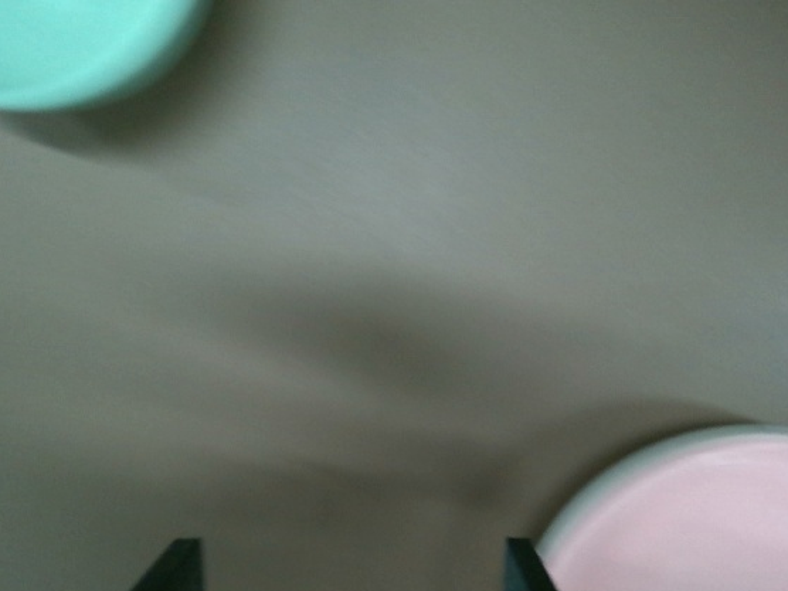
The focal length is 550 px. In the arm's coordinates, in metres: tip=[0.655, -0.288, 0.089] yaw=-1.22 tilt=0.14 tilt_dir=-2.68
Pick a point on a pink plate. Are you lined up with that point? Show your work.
Pink plate: at (723, 554)
Where the gripper would land: (363, 433)
Gap right in the picture ≈ 0.172 m
Gap up in the picture ≈ -0.061 m
Picture right, in the arm's axes = (cos(yaw), sin(yaw)) = (cos(-1.22), sin(-1.22)) = (0.344, -0.939)
Picture up, in the arm's axes = (-sin(yaw), cos(yaw)) = (0.939, 0.344)
Move = gap right × picture right + gap up × picture up = 0.172 × (0.344, -0.939) + (-0.061) × (0.939, 0.344) = (0.002, -0.182) m
Goal = tip + move = (0.655, -0.288) + (0.002, -0.182) = (0.657, -0.470) m
Distance to move = √(0.002² + (-0.182)²) = 0.182 m
Lined up (within 0.02 m)? 0.182 ≥ 0.02, so no
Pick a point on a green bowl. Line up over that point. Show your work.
Green bowl: at (44, 51)
Where the gripper would land: (363, 433)
Gap right in the picture ≈ -0.118 m
Gap up in the picture ≈ 0.163 m
Picture right, in the arm's axes = (cos(yaw), sin(yaw)) = (cos(-1.22), sin(-1.22)) = (0.344, -0.939)
Picture up, in the arm's axes = (-sin(yaw), cos(yaw)) = (0.939, 0.344)
Move = gap right × picture right + gap up × picture up = -0.118 × (0.344, -0.939) + 0.163 × (0.939, 0.344) = (0.112, 0.167) m
Goal = tip + move = (0.655, -0.288) + (0.112, 0.167) = (0.767, -0.121) m
Distance to move = √(0.112² + 0.167²) = 0.201 m
Already lined up (within 0.02 m)? 0.201 ≥ 0.02, so no
